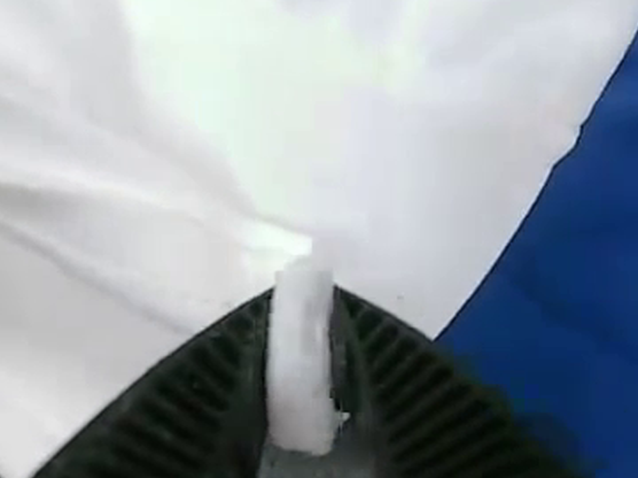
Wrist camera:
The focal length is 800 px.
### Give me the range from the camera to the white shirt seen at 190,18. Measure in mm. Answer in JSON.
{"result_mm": 165}

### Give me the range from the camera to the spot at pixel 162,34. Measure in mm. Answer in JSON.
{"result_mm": 163}

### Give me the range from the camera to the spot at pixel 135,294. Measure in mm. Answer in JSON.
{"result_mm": 162}

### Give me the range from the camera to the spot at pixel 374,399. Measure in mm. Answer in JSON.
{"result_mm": 107}

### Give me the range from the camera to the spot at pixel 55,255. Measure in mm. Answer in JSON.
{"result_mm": 158}

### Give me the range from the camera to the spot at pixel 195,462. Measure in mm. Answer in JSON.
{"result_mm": 95}

